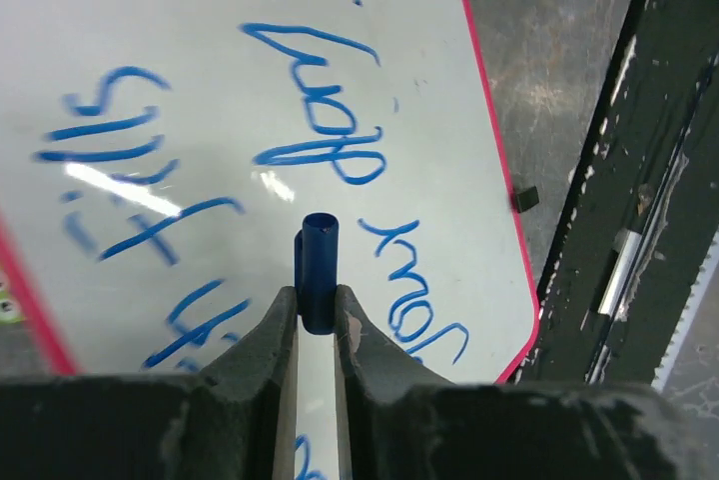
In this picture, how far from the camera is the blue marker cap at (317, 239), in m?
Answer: 0.126
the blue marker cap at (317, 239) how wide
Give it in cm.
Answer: 1.3
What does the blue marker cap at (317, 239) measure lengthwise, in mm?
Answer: 40
